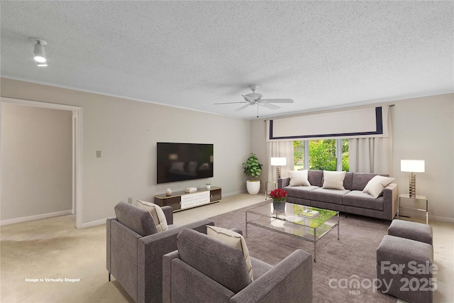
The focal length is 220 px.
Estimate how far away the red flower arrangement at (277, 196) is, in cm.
354.1
